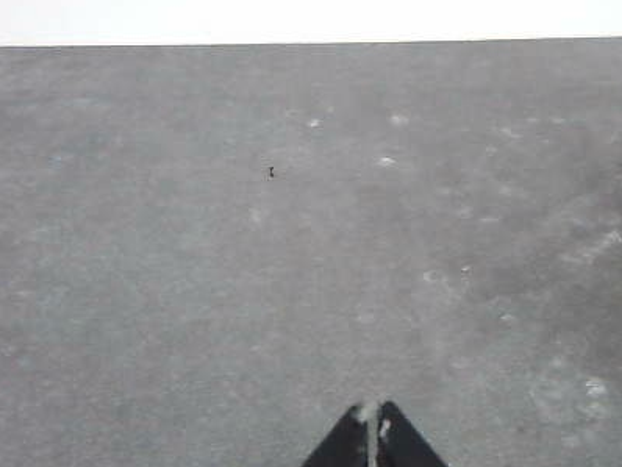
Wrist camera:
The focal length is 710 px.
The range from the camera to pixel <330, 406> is 0.284 m.
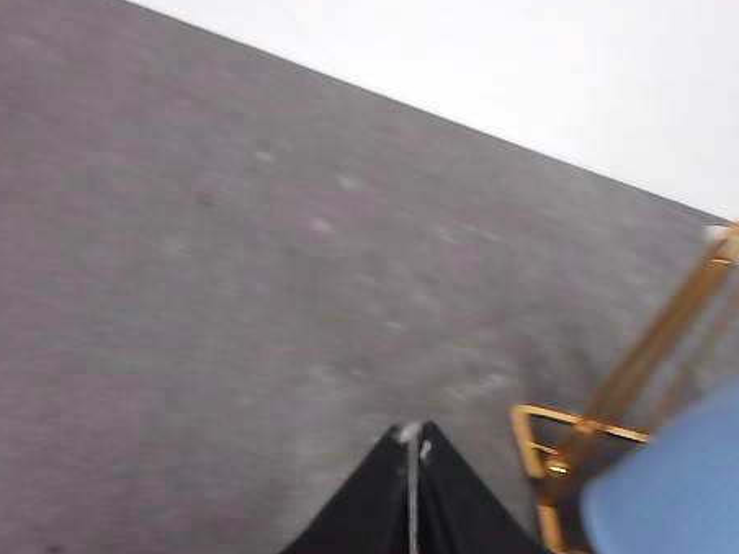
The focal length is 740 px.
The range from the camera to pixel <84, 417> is 0.317 m.
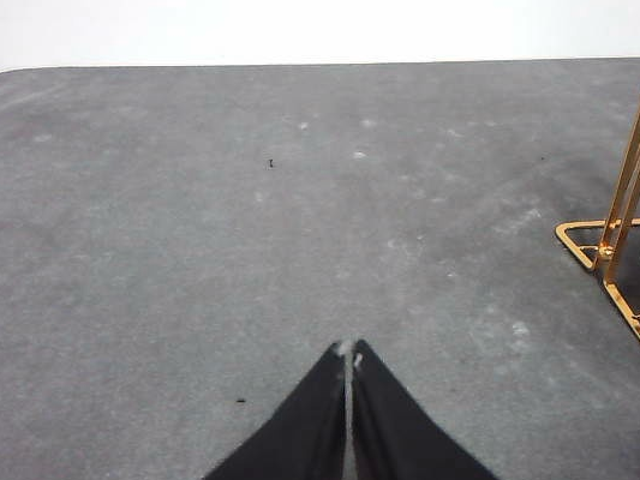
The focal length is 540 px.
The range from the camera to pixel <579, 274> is 0.331 m.
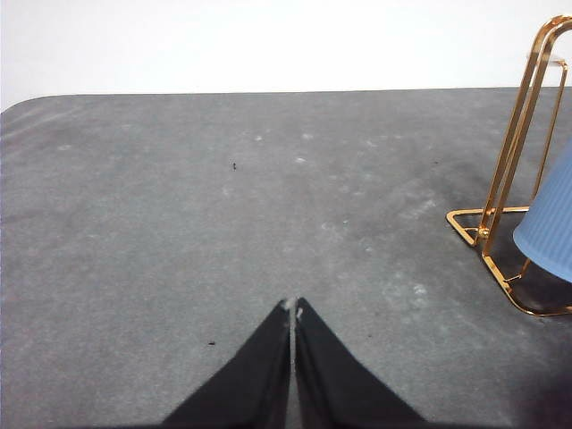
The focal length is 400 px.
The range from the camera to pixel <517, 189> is 0.426 m.
